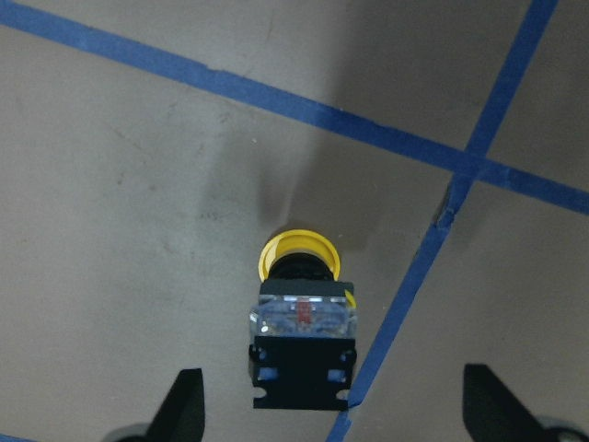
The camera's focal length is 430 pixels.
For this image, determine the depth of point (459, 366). 23.5cm
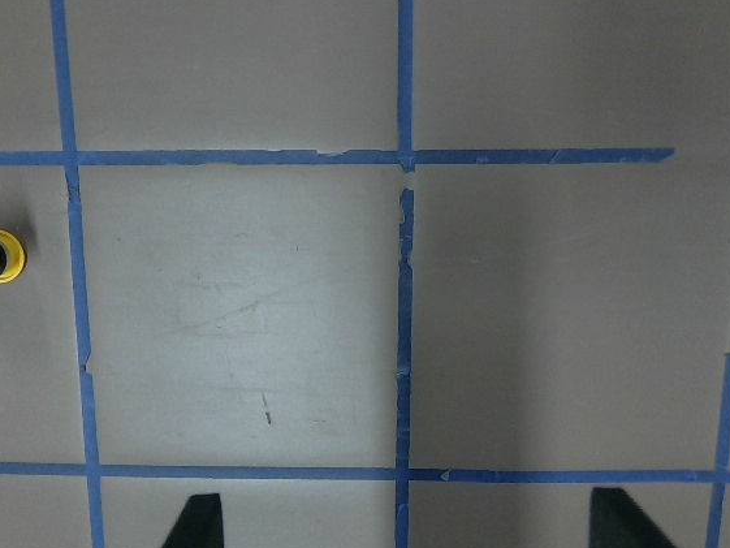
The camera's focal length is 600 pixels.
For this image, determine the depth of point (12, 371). 45.2cm
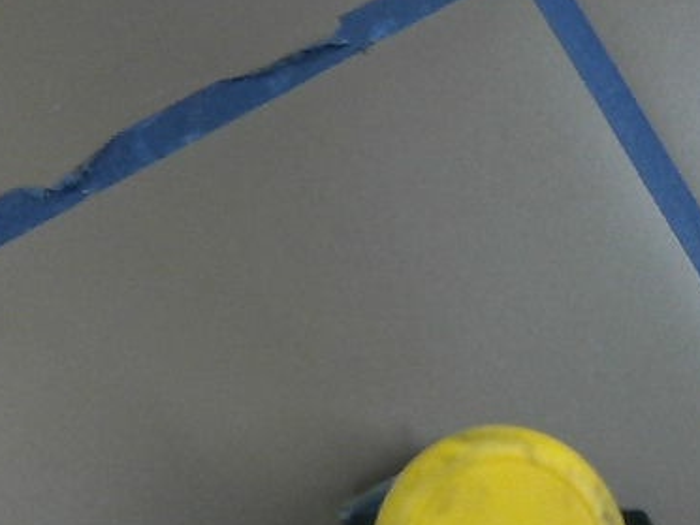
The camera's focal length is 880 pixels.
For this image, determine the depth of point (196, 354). 20.4cm
